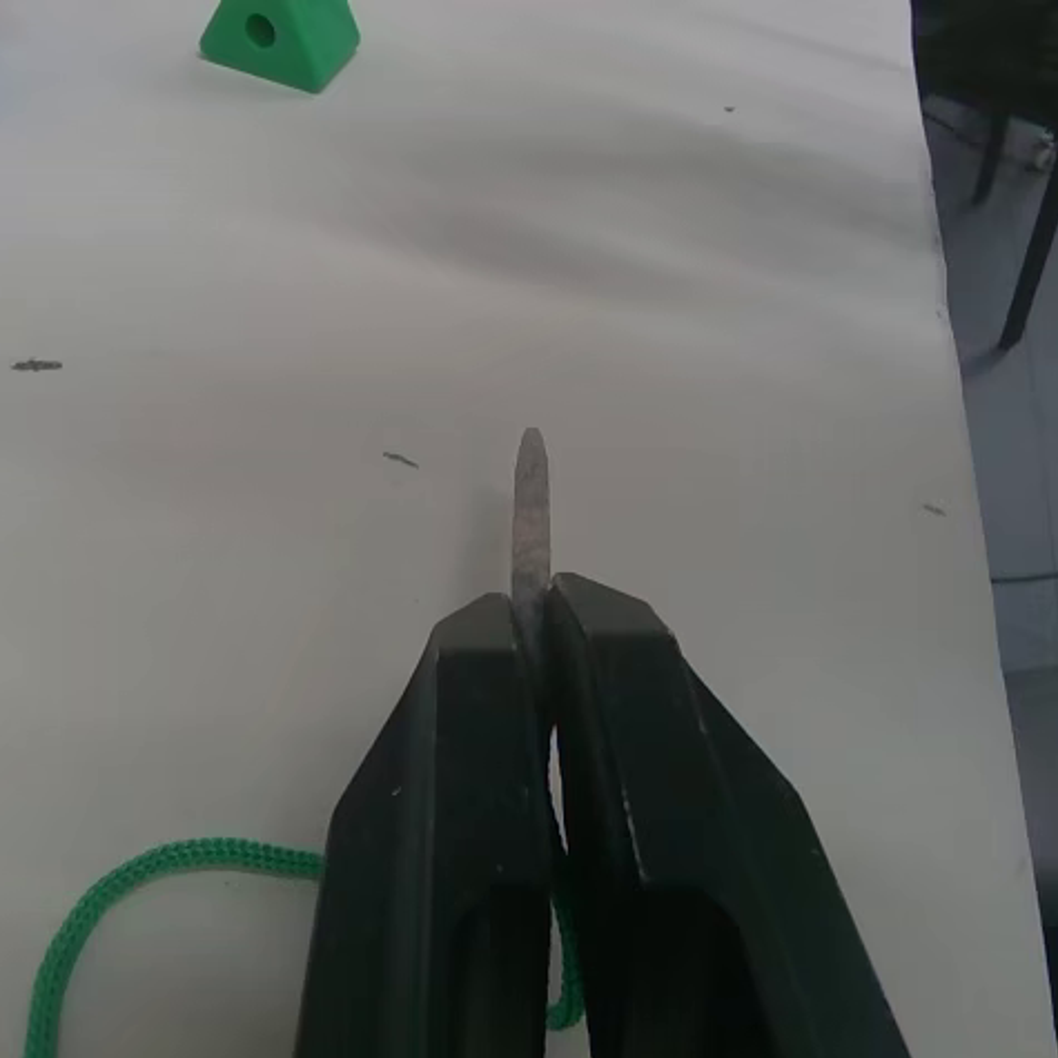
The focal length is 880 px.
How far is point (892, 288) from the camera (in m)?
0.20
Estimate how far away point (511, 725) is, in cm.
6.9
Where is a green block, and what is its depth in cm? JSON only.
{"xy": [292, 43], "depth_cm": 20.4}
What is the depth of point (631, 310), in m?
0.18
